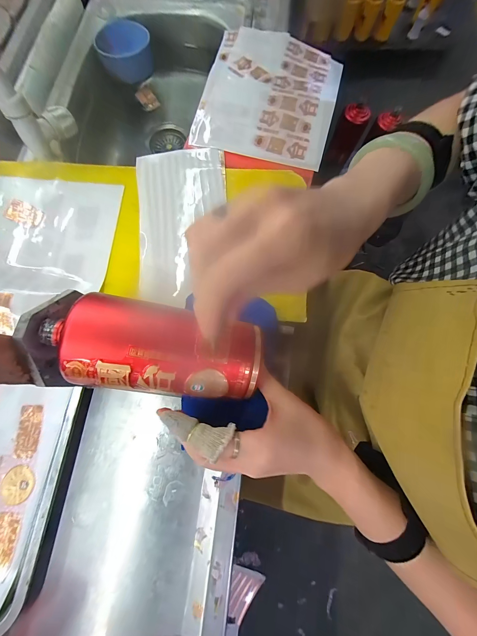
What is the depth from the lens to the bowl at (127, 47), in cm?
52.6
